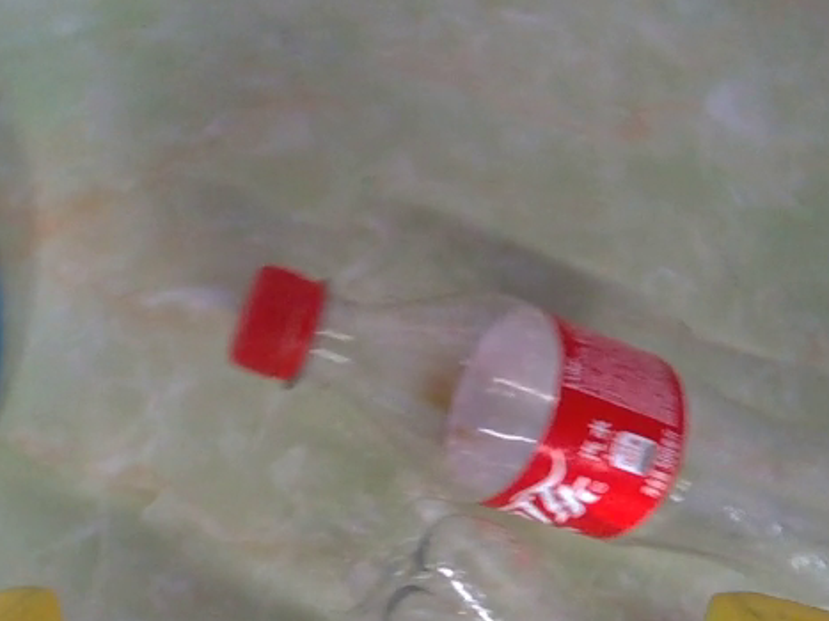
**State the distance between the gripper fingertips and the cap near (279, 316). Tell me briefly.**
approx 9.9 cm

